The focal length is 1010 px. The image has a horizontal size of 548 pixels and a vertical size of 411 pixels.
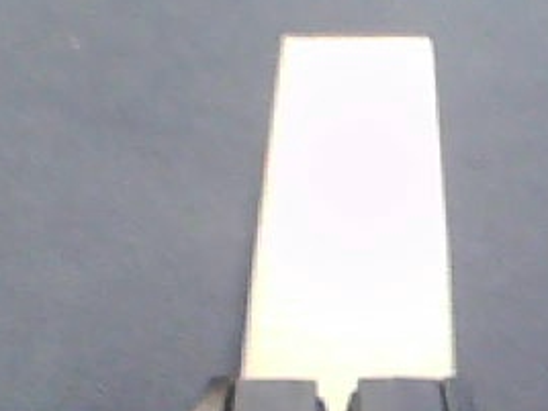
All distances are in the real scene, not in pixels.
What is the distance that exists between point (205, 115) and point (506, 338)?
0.707 feet

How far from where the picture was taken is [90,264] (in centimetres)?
48.5

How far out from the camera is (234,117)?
1.875 feet

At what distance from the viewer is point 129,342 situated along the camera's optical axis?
0.452m

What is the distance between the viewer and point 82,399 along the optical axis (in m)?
0.429

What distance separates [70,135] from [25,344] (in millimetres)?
144

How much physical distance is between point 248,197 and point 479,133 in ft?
0.464

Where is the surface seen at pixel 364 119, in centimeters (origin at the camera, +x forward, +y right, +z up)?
(33.8, 3.1, 2.9)

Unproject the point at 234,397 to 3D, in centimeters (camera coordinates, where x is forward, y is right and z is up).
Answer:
(12.0, -0.5, -2.3)

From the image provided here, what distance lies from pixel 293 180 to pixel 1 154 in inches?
10.33

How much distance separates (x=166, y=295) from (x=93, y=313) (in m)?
0.034

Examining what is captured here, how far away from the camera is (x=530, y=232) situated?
1.663ft

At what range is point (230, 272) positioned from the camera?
0.481m

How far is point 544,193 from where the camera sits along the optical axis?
528 millimetres

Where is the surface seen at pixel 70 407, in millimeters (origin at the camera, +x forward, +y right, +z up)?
(427, -83, -83)

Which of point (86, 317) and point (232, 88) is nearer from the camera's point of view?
point (86, 317)

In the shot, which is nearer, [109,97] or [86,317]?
[86,317]

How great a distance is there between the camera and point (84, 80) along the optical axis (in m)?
0.593

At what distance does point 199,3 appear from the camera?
2.161ft

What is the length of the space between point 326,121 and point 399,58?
42 millimetres
